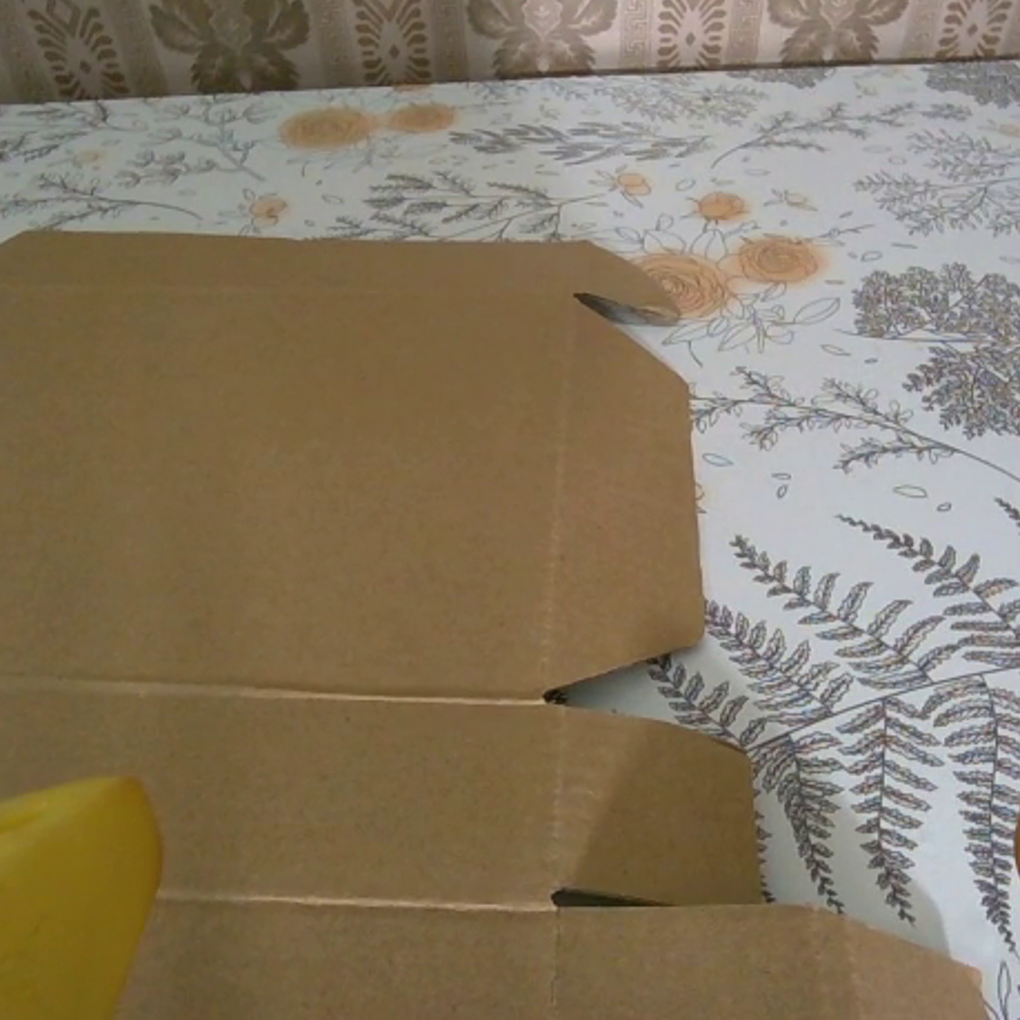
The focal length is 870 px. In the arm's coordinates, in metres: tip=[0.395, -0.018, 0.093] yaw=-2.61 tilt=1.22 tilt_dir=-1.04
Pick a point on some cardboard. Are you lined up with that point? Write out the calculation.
Cardboard: at (583, 914)
Spot straight below the gripper: (589, 969)
Gap right in the image: about -0.001 m
Gap up in the image: about 0.009 m
Image right, in the arm's axes = (cos(yaw), sin(yaw)) = (cos(-2.61), sin(-2.61)) = (-0.862, -0.507)
Image up, in the arm's axes = (-sin(yaw), cos(yaw)) = (0.507, -0.862)
Move = gap right * image right + gap up * image up = -0.001 * (-0.862, -0.507) + 0.009 * (0.507, -0.862) = (0.005, -0.007) m
Target = tip + move = (0.395, -0.018) + (0.005, -0.007) = (0.400, -0.025) m
Length of the move = sqrt(0.005^2 + (-0.007)^2) = 0.009 m
Lined up (within 0.02 m)? 0.009 < 0.02, so yes
